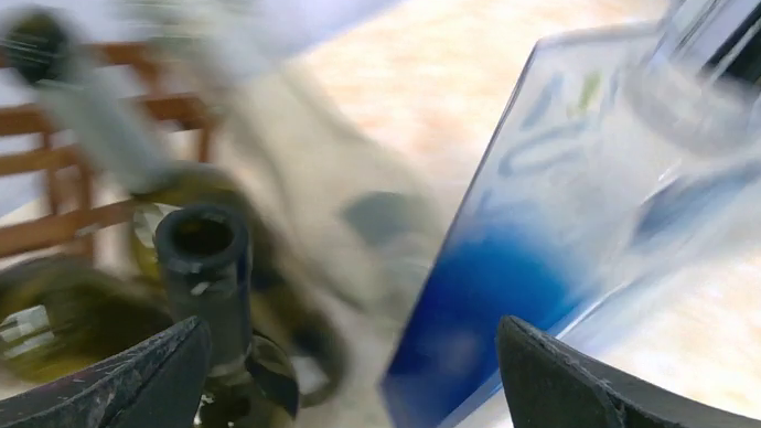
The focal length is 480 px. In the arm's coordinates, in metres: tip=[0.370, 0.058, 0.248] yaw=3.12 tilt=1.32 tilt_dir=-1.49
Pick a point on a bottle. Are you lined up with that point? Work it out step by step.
Bottle: pixel (59, 66)
Going straight down, the gripper lands at: (472, 415)
Gap right in the picture: about -0.093 m
Gap up in the picture: about 0.089 m
Picture right, in the arm's axes = (cos(yaw), sin(yaw)) = (cos(3.12), sin(3.12)) = (-1.000, 0.022)
Picture up, in the arm's axes = (-sin(yaw), cos(yaw)) = (-0.022, -1.000)
Move = gap right * picture right + gap up * picture up = -0.093 * (-1.000, 0.022) + 0.089 * (-0.022, -1.000) = (0.091, -0.091) m
Goal = tip + move = (0.370, 0.058) + (0.091, -0.091) = (0.461, -0.033) m
Distance to move = sqrt(0.091^2 + (-0.091)^2) = 0.129 m
Lined up (within 0.02 m)? 0.129 >= 0.02, so no
